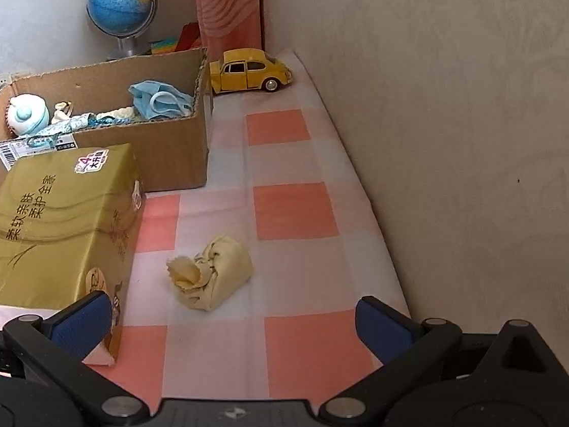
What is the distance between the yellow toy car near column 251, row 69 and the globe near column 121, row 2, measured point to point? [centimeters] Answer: Roughly 74.9 cm.
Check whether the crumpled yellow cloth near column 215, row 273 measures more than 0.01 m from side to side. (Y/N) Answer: Y.
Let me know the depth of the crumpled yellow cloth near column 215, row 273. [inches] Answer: The depth is 8.1 in.
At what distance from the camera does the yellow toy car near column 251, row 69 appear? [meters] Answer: Maybe 0.396 m.
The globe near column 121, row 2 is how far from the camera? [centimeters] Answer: The globe near column 121, row 2 sits about 91.2 cm away.
